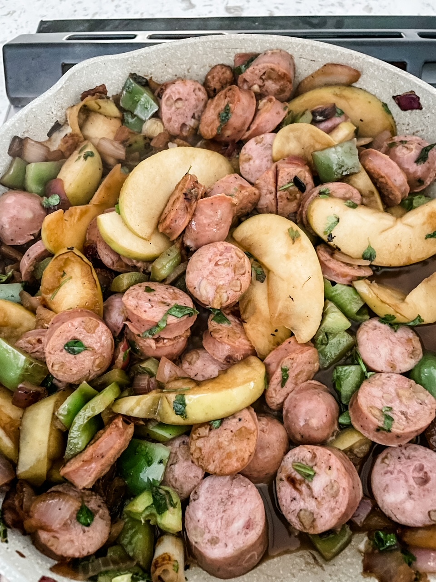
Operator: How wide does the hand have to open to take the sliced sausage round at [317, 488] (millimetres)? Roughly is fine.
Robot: 28
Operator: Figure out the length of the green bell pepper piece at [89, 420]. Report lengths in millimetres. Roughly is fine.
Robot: 31
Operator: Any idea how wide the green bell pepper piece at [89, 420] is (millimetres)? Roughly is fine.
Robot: 9
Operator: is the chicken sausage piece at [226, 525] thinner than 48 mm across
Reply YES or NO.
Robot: YES
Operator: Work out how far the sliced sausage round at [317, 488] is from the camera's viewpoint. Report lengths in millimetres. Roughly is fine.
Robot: 229
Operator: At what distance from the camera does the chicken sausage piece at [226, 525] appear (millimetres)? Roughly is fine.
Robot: 228
